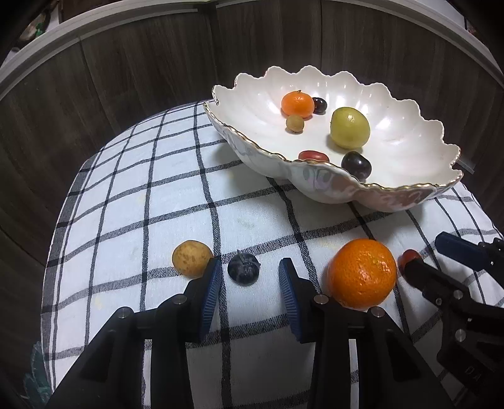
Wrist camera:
- Keeping the dark blue round fruit seen at (244, 266) where it is, which way must the checked cloth seen at (168, 182) be moved to reach it, right or left?
- right
- Where the checked cloth seen at (168, 182) currently is, that's where the dark cherry seen at (321, 105) should go; what's the move in the camera's left/right, up/down and forward/back directions? In cm, please. No need to be exact.
- left 19 cm, down 13 cm, back 5 cm
- Would a finger opening of 4 cm be too small for the dark blue round fruit seen at (244, 266)?
- no
- Benchmarked against the checked cloth seen at (168, 182), is the dark blue round fruit seen at (244, 266) farther or closer from the viewer's standpoint?
- closer
- in the photo, does the dark blue round fruit seen at (244, 266) have to go down or up to get to the checked cloth seen at (168, 182)?
- up
